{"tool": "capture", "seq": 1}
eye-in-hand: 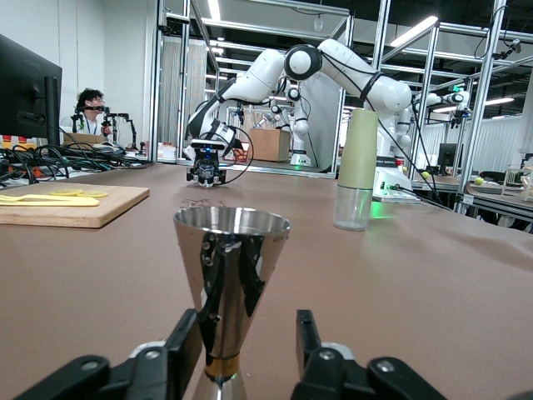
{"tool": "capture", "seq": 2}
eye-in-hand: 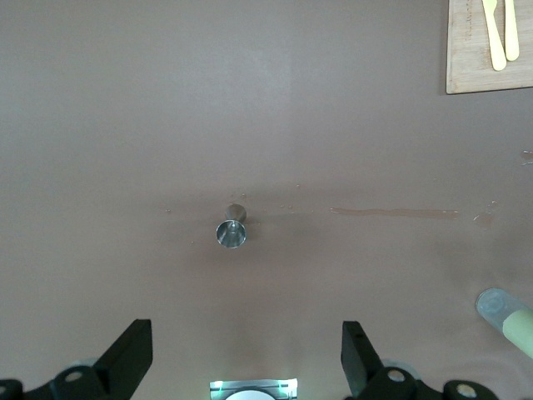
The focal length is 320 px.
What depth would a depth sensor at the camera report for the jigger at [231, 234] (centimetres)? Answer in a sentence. The camera's distance to the jigger at [231, 234] comes out to 54.5 centimeters.
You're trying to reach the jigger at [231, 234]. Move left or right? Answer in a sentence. For alignment with the jigger at [231, 234], the direction of travel is left.
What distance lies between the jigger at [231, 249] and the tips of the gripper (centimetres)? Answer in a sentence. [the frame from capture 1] From the fingertips, the distance to the jigger at [231, 249] comes to 7.3 centimeters.
